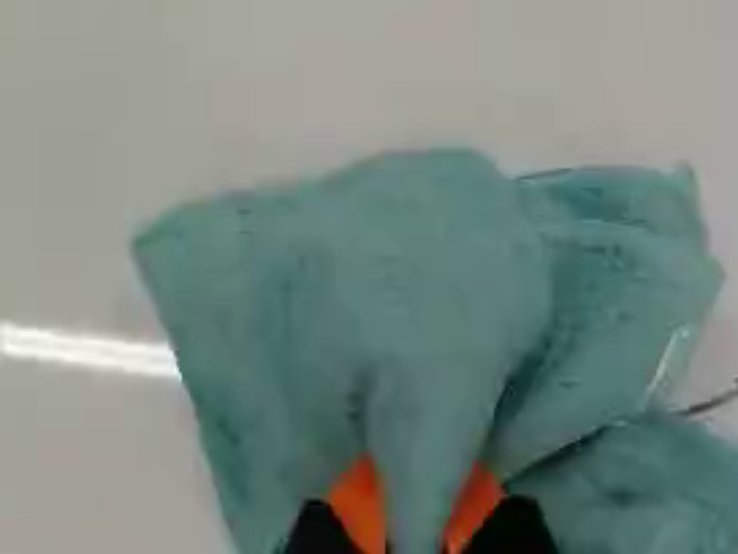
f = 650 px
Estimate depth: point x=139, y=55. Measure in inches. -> 10.8 inches
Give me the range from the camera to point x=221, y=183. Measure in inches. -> 9.9 inches
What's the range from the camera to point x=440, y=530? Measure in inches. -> 5.0 inches
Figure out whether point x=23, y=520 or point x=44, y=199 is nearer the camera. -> point x=23, y=520
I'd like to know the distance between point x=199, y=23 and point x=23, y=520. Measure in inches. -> 7.8 inches
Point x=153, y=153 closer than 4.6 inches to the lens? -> no
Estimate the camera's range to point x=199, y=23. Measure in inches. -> 10.9 inches
